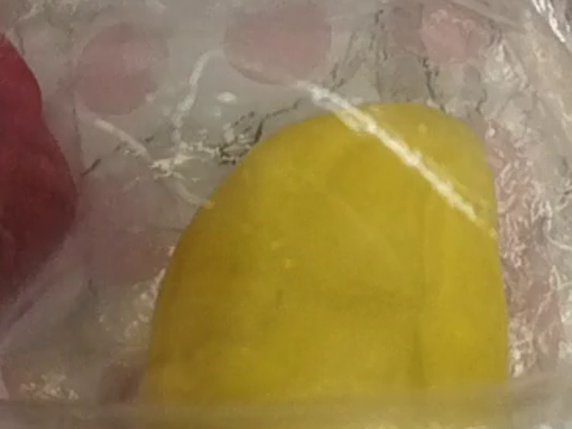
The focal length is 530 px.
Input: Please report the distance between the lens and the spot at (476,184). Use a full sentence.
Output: From where the picture was taken, the spot at (476,184) is about 0.100 m away.
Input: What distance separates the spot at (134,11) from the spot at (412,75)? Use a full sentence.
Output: The Euclidean distance from the spot at (134,11) to the spot at (412,75) measures 0.072 m.
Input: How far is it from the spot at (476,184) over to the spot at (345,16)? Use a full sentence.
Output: Going straight from the spot at (476,184) to the spot at (345,16) covers 0.053 m.
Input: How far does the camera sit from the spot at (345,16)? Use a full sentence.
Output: The photo places the spot at (345,16) at a depth of 0.121 m.
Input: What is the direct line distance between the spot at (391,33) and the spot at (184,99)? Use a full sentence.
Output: The direct distance between the spot at (391,33) and the spot at (184,99) works out to 0.052 m.
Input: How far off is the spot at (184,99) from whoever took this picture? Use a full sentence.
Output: Along the camera's viewing axis, the spot at (184,99) is 0.121 m out.
